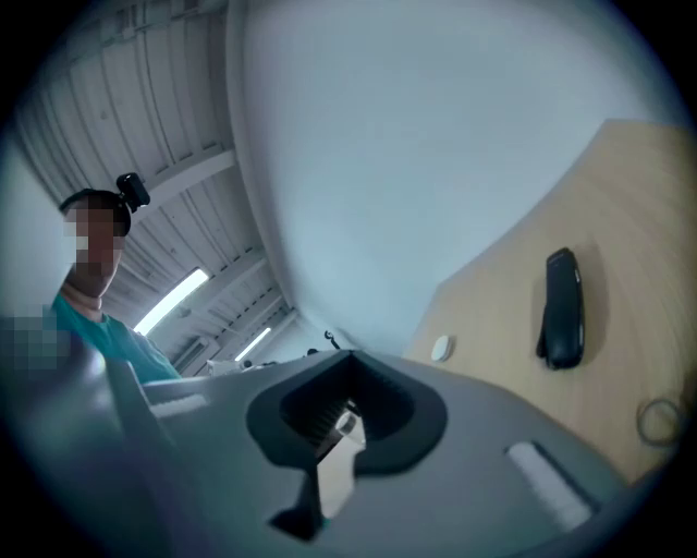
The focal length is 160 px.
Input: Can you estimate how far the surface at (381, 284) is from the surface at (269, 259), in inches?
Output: Around 62.5 inches.
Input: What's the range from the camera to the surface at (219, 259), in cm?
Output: Close to 169.9 centimeters.
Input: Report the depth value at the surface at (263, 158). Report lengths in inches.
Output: Close to 36.7 inches.
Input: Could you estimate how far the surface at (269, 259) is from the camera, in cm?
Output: Around 203.5 centimeters.
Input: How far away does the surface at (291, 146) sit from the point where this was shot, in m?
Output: It's about 0.742 meters away.
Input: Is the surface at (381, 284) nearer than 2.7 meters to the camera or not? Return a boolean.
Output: true
